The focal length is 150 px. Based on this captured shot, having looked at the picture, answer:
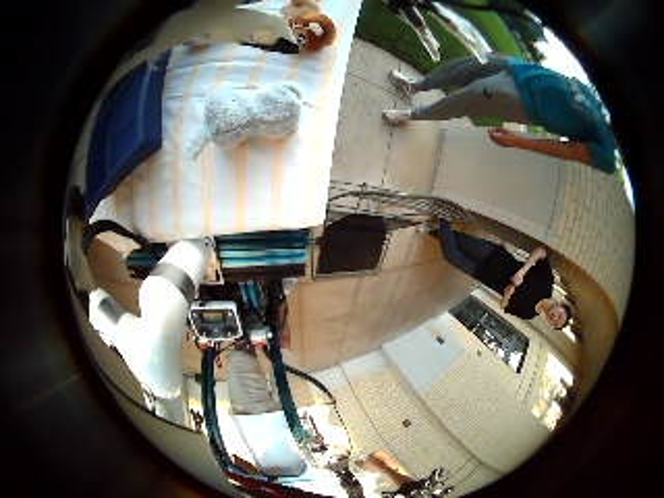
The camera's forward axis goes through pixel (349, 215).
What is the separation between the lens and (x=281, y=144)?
227 millimetres

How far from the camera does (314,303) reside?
1307 mm

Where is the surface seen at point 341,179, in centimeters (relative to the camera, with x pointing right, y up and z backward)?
(-2.9, 34.5, -104.1)

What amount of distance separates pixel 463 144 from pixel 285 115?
1.768m

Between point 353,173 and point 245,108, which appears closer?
point 245,108

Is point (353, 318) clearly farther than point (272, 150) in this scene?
Yes

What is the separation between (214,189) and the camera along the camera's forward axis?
0.703ft

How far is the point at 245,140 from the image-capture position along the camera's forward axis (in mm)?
202

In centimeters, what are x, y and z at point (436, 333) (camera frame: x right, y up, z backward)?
(205.5, -231.9, -276.2)

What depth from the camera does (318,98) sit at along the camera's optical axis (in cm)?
21.4

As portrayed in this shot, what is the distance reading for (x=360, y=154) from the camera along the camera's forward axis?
1008 mm

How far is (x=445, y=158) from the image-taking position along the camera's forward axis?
134.8 cm

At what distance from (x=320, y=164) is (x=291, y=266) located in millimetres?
278

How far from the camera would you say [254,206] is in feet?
0.829

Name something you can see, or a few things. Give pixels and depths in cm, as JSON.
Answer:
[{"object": "grey plush toy", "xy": [250, 113], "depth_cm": 16.4}]

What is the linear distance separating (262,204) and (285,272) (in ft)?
0.730

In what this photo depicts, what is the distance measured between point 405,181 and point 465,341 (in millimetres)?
3905

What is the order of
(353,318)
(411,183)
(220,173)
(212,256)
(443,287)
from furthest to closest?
(443,287) > (353,318) > (411,183) > (212,256) > (220,173)
